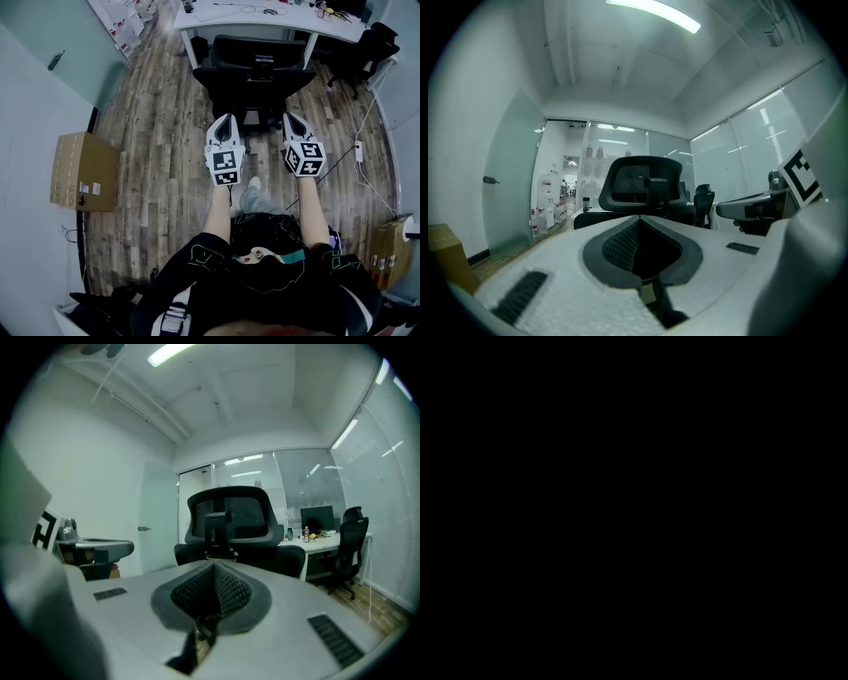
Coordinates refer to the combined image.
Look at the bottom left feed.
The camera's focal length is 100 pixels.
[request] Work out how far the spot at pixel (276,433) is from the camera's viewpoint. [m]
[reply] ~1.55 m
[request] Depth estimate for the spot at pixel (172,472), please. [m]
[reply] ~2.30 m
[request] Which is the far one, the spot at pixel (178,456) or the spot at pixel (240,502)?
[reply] the spot at pixel (178,456)
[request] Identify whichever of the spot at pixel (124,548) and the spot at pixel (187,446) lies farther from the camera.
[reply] the spot at pixel (187,446)
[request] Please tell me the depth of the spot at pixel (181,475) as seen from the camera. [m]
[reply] ~2.43 m
